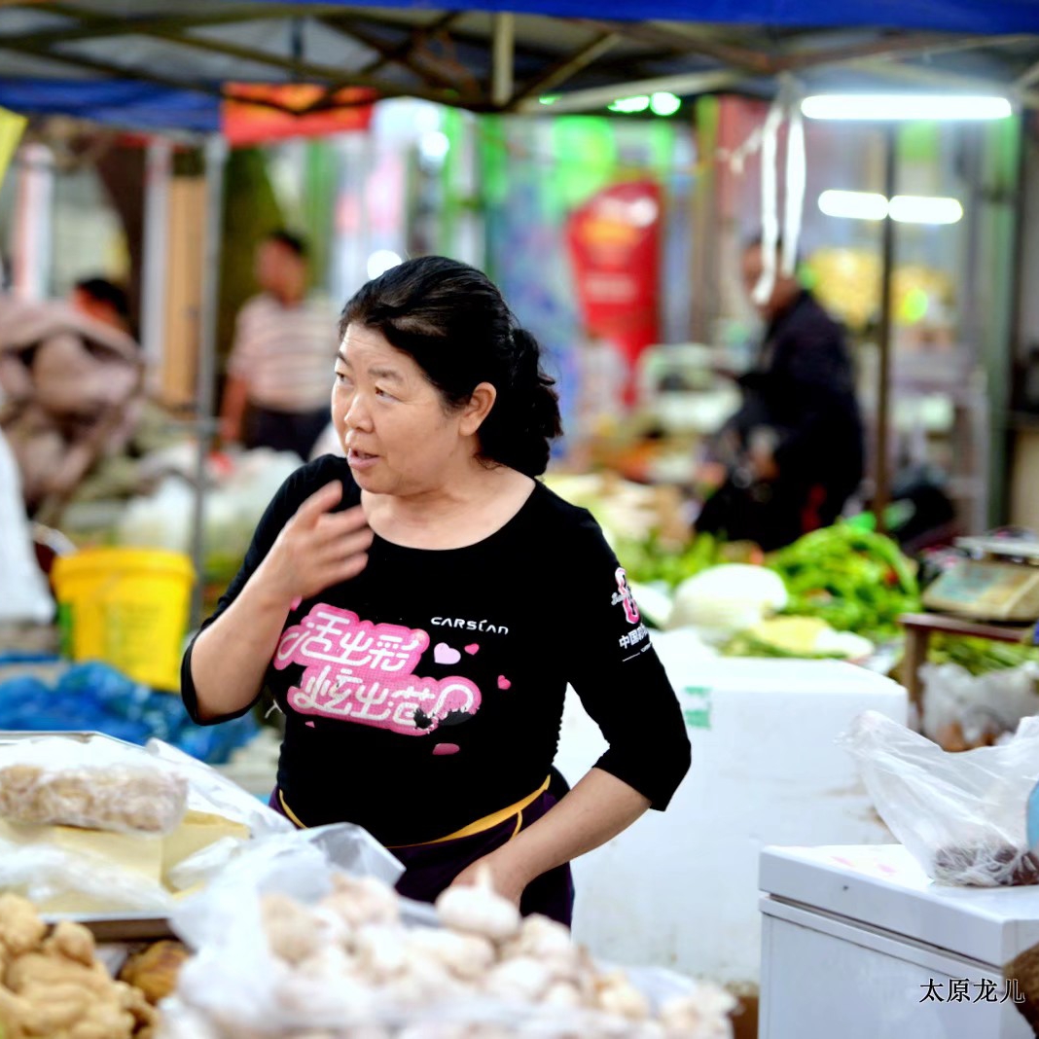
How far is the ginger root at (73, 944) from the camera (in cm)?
224.0
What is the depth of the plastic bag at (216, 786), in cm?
272.7
